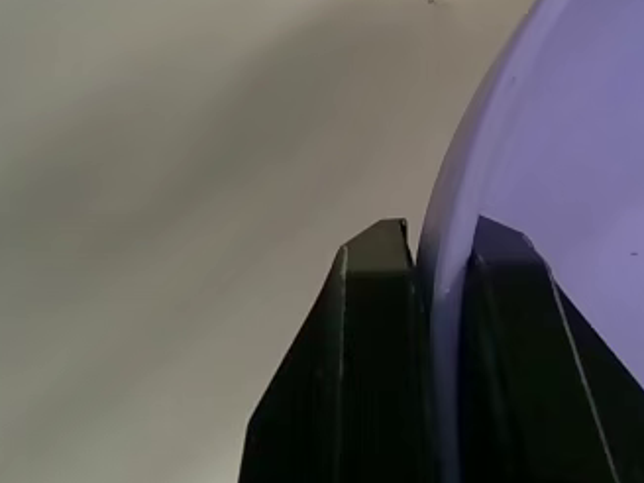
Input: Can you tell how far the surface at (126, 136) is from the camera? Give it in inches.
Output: 7.7
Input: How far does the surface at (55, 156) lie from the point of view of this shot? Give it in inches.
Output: 7.6
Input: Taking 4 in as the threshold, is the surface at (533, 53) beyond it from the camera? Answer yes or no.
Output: no
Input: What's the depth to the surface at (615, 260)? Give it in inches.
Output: 5.0
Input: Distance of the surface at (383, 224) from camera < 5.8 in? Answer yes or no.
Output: yes
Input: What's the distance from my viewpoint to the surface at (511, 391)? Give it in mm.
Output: 64
